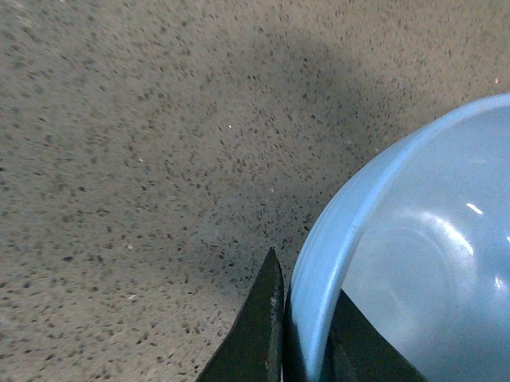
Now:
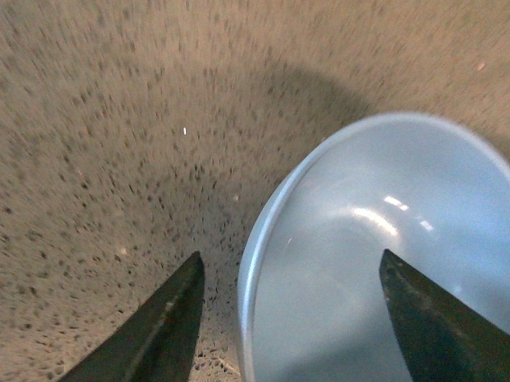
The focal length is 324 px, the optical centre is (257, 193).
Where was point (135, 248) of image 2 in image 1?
[185, 228]
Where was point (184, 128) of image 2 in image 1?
[229, 126]
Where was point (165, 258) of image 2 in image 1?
[209, 238]
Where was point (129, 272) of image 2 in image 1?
[176, 250]
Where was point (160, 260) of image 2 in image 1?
[204, 240]
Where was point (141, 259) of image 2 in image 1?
[186, 239]
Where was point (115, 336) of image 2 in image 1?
on the gripper
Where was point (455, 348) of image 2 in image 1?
on the gripper
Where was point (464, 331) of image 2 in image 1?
on the gripper
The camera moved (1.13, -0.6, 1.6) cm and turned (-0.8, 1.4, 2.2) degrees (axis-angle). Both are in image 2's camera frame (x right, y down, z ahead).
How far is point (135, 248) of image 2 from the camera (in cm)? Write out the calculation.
Same point in image 1: (185, 228)
Lens distortion: small
Corrected for the turn = (185, 228) rotated by (0.8, -1.4, -2.2) degrees = (178, 227)
Parallax in x = 178 − 135 = 43 px
Pixels from centre = 178 − 257 = -79 px
Depth = (focal length × move right − pixels from centre × move ahead) / parallax = (324 × 1.13 − (-79) × 1.6) / 43 = (366.12 − (-126.4)) / 43 = 492.52 / 43 = 11.5 cm
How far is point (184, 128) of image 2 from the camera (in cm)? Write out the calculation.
Same point in image 1: (229, 126)
Lens distortion: small
Corrected for the turn = (229, 126) rotated by (0.8, -1.4, -2.2) degrees = (218, 122)
Parallax in x = 218 − 184 = 34 px
Pixels from centre = 218 − 257 = -39 px
Depth = (focal length × move right − pixels from centre × move ahead) / parallax = (324 × 1.13 − (-39) × 1.6) / 34 = (366.12 − (-62.4)) / 34 = 428.52 / 34 = 12.6 cm
